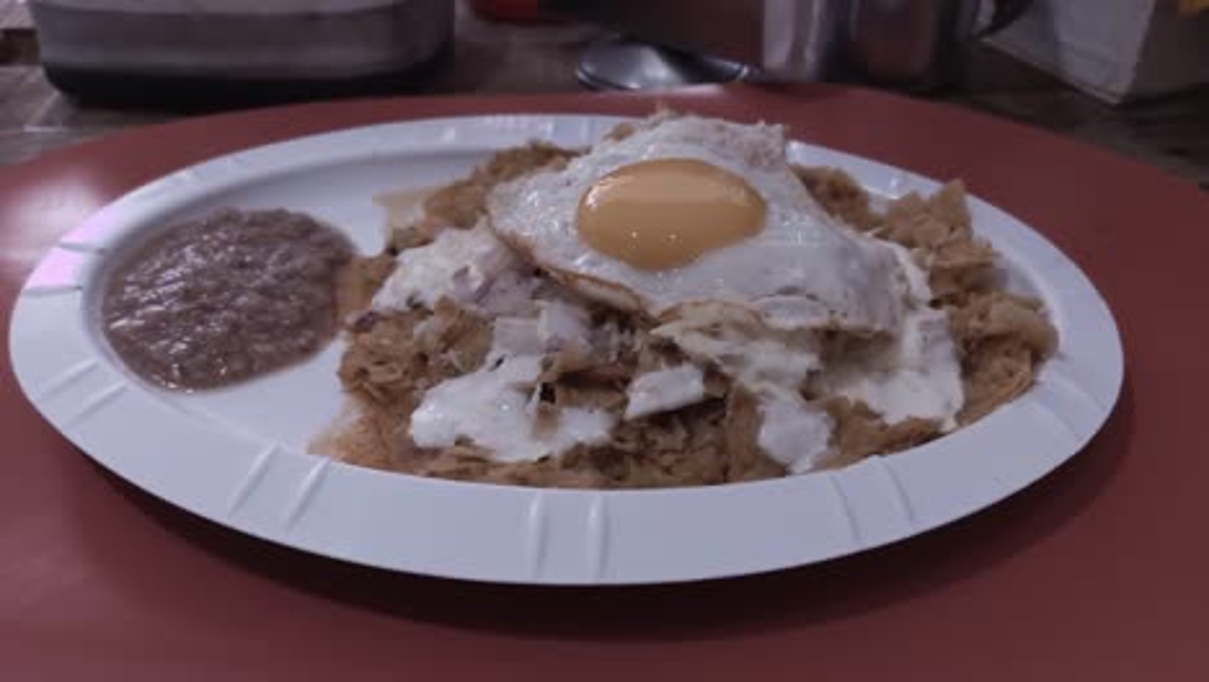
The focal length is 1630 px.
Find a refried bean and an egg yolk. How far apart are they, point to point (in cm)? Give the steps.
Refried bean: pixel (226, 298), depth ≈ 40.4 cm
Egg yolk: pixel (667, 213), depth ≈ 37.8 cm
Gap in the image plane ≈ 11.0 cm
Depth gap = 40.4 − 37.8 = 2.6 cm
Distance = √(gap in the image plane² + depth gap²) = √(11.0² + 2.6²) = 11.3 cm
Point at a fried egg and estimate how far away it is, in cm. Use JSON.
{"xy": [701, 231], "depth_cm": 37.6}
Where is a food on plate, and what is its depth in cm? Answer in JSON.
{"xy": [672, 321], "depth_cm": 36.4}
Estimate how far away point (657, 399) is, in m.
0.354
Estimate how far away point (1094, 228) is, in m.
0.458
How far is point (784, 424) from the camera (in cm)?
35.0
